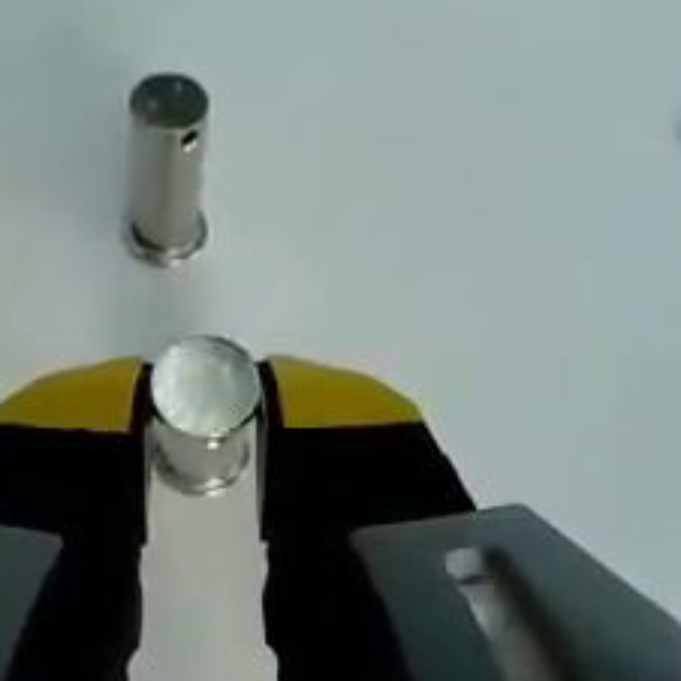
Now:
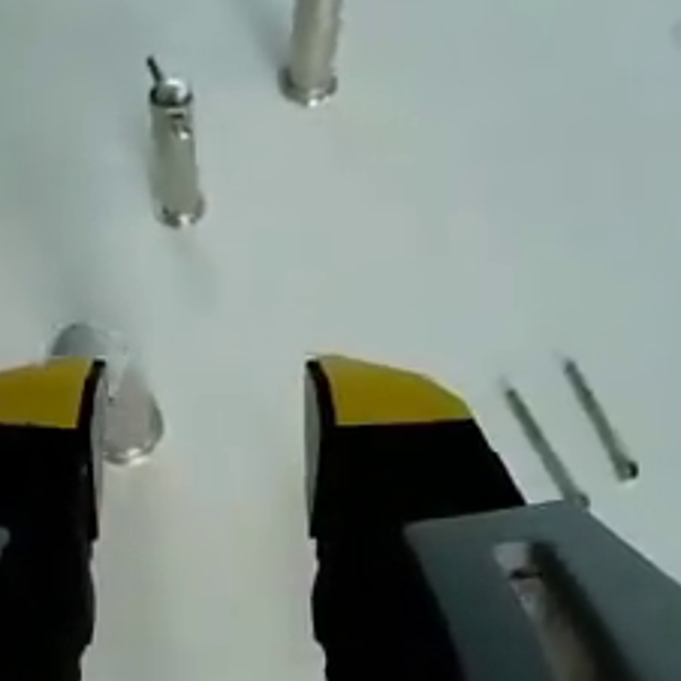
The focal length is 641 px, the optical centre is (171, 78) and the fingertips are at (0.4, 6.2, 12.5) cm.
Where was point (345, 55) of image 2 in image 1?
[216, 191]
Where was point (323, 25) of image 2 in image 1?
[180, 182]
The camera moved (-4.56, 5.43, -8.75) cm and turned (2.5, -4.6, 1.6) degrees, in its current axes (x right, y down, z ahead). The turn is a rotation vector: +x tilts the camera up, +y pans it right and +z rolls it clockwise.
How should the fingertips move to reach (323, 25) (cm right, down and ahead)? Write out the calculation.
In image 1: (180, 182)
Lens distortion: small
Without the rotation = (180, 182) rotated by (-2.5, 4.6, -1.6) degrees = (235, 210)
Shift in y = 210 - 25 = 185 px
Pixels from centre = 210 - 78 = 132 px
Depth = (focal length · move down - pixels from centre · move ahead) / shift = (641 · 5.43 - 132 · (-8.75)) / 185 = (3480.63 - (-1155)) / 185 = 4635.63 / 185 = 25.1 cm
Right of the camera ≈ 6.1 cm
Down from the camera ≈ -2.1 cm
Offset = (right, down, depth) - fingertips = (6.1, -2.1, 25.1) - (0.4, 6.2, 12.5) = (5.7, -8.3, 12.6) cm
Would closing now pinch that exact spot? no
